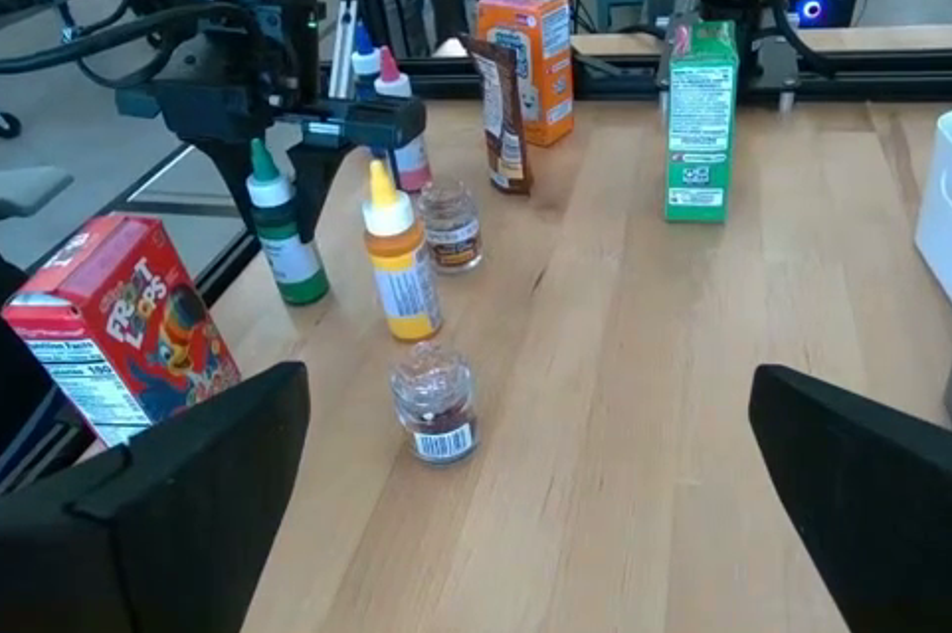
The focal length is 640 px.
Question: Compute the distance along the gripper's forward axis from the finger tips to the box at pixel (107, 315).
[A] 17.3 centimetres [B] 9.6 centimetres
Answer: A

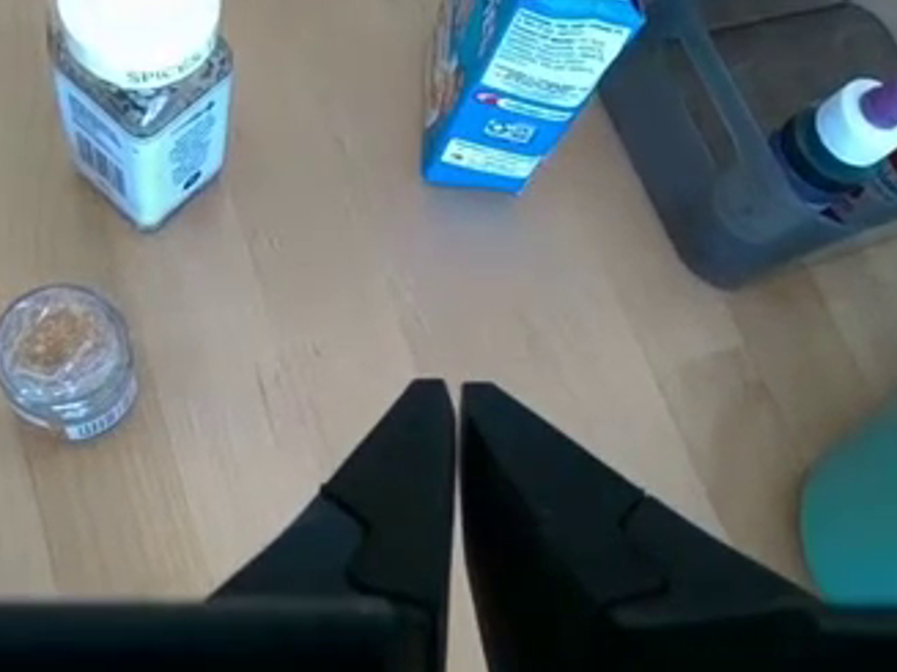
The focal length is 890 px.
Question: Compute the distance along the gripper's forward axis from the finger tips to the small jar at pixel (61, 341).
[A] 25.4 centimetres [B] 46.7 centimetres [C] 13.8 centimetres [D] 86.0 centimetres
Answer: C

